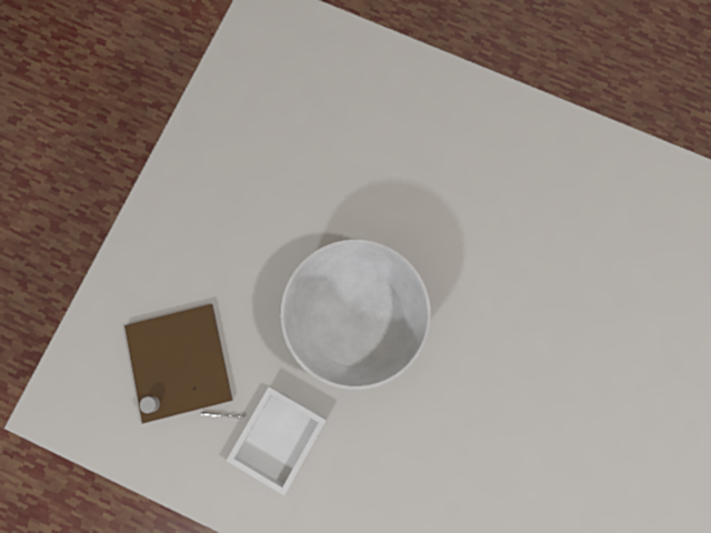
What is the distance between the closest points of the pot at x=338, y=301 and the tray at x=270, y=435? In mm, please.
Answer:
58
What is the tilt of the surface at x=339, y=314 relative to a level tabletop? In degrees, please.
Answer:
0
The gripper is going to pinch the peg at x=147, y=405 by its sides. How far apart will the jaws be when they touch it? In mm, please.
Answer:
22
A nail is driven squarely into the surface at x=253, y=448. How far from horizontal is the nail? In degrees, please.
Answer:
90
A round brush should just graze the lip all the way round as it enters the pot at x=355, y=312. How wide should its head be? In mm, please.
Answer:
200
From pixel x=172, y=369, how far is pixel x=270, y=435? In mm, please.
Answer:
177
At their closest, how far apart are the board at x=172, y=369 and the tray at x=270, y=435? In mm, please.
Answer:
39
